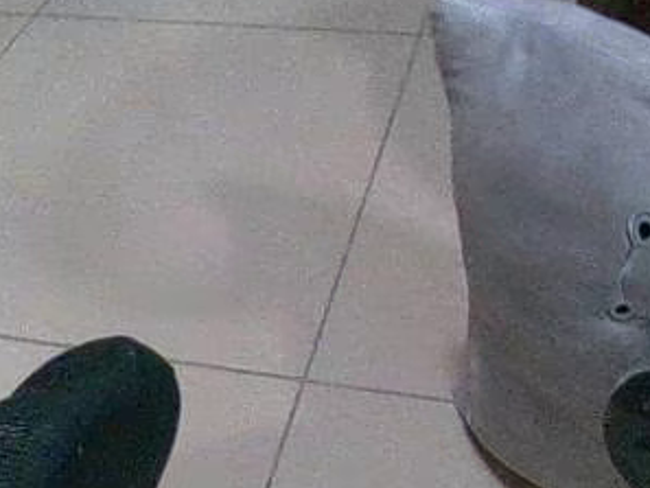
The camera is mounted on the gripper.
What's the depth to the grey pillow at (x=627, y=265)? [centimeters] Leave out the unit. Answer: 47.0
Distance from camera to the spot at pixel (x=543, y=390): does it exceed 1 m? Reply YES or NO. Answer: NO
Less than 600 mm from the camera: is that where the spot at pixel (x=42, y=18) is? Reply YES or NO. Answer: NO
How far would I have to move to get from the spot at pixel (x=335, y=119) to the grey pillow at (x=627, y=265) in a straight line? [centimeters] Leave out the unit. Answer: 60.3
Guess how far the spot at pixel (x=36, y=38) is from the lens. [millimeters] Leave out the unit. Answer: 1221
